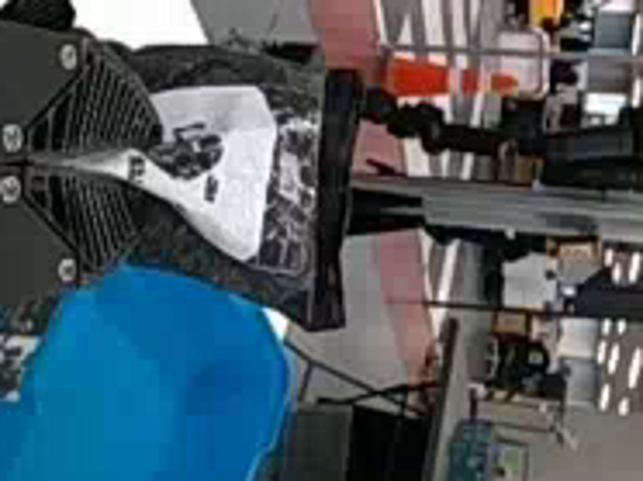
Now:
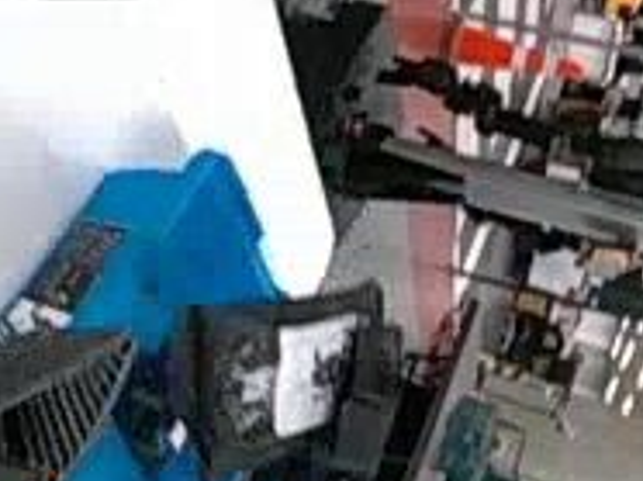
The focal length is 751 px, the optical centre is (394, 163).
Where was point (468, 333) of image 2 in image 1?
[452, 356]
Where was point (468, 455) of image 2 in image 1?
[475, 479]
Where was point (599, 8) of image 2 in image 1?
[523, 24]
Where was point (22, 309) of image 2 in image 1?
out of view
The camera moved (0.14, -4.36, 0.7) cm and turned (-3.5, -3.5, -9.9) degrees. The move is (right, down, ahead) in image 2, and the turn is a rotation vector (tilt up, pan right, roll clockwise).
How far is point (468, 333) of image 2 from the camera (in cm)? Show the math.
Match in image 1: (452, 356)
Lens distortion: small
Corrected for the turn = (452, 356) rotated by (3.5, 3.5, 9.9) degrees = (467, 320)
Parallax in y = 320 - 333 = -13 px
Pixels from centre = 320 - 163 = 157 px
Depth = (focal length * move down - pixels from centre * move ahead) / parallax = (751 * (-4.36) - 157 * 0.7) / (-13) = (-3274.36 - 109.9) / (-13) = -3384.26 / (-13) = 260.3 cm
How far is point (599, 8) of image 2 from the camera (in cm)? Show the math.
Match in image 1: (523, 24)
Lens distortion: small
Corrected for the turn = (523, 24) rotated by (3.5, 3.5, 9.9) degrees = (599, 3)
Parallax in y = 3 - 8 = -5 px, too small to triangulate
Estimated depth: about 905.1 cm
